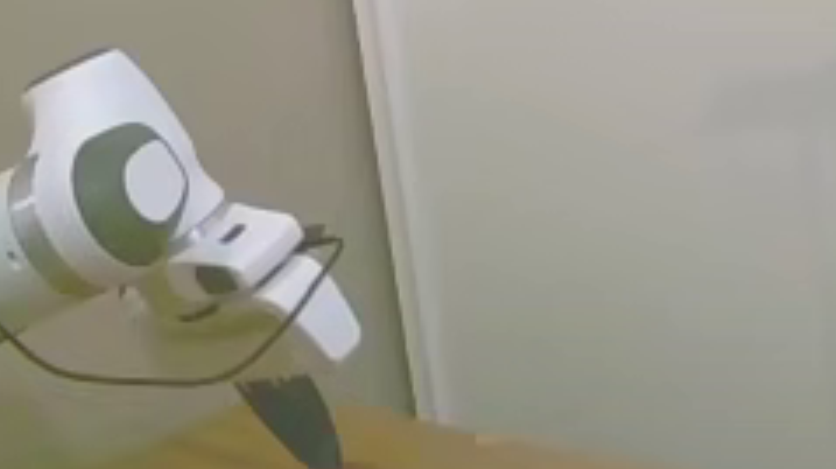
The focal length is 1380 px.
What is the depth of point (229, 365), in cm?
98.5
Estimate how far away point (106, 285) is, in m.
0.842
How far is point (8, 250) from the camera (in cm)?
82.2
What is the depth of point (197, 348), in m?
0.995
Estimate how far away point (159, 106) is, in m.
0.914
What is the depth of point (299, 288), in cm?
90.9
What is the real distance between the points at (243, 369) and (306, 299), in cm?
10.2
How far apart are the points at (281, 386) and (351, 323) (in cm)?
8.7
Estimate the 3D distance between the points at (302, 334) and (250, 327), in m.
0.057
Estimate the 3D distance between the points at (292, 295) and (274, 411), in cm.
13.5
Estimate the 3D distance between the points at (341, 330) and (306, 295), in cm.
3.5
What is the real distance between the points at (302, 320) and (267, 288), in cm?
3.1
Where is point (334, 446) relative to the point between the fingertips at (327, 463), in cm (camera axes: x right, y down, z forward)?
0.6, -1.4, -1.0
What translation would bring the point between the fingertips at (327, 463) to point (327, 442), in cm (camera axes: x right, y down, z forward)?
0.2, -1.8, -1.6
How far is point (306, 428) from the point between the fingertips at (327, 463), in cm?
4.7
